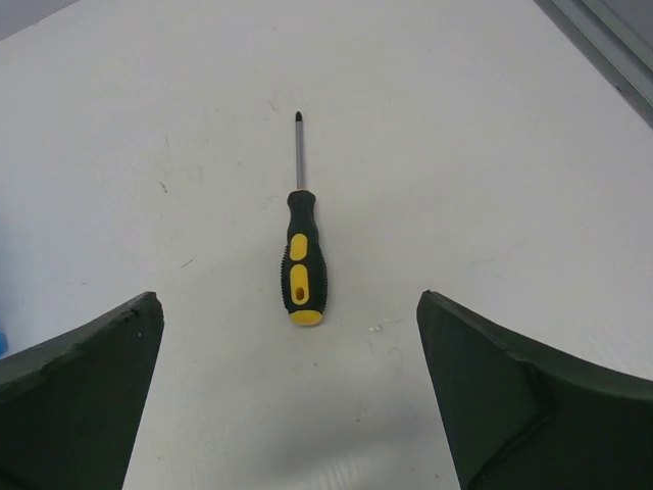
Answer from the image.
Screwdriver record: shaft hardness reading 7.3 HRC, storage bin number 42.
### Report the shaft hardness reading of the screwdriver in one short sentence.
The screwdriver's shaft hardness reading is 7.3 HRC.

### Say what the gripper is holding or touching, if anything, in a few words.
Nothing; its jaws are empty.

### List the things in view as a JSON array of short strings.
["screwdriver", "white surface", "two dark gripper fingers", "grey strip at the top right", "blue object at the left edge"]

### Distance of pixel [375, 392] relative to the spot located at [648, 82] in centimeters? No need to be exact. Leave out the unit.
24

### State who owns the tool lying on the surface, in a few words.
Can't tell from the photo.

